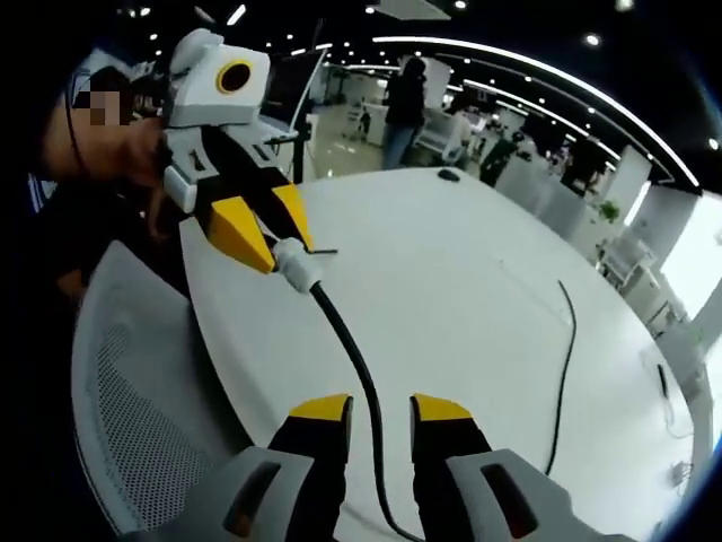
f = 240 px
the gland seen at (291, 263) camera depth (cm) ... 12
